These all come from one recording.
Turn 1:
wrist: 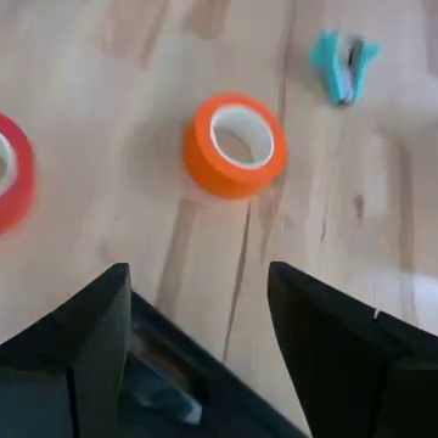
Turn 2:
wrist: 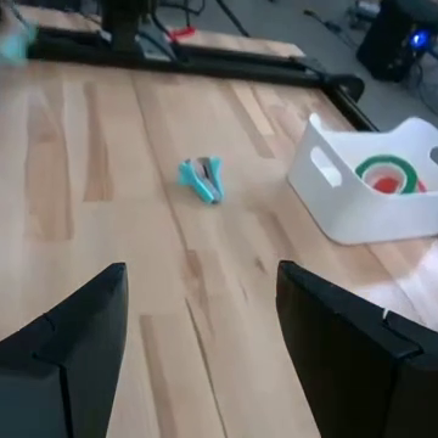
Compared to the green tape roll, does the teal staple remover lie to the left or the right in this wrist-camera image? Left
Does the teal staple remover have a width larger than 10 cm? No
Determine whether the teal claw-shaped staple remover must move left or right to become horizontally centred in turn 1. Left
